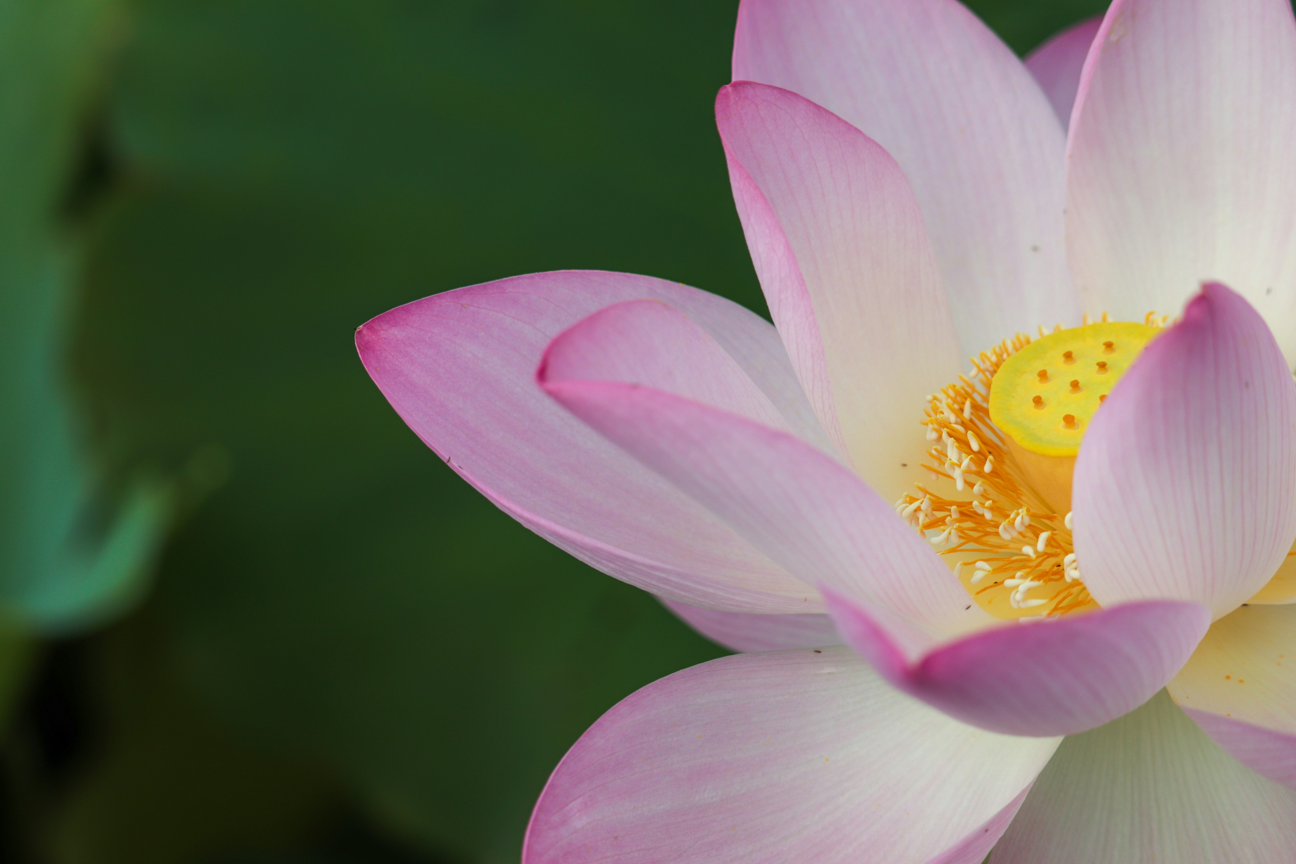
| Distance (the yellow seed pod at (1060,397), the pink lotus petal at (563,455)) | 8.0 centimetres |
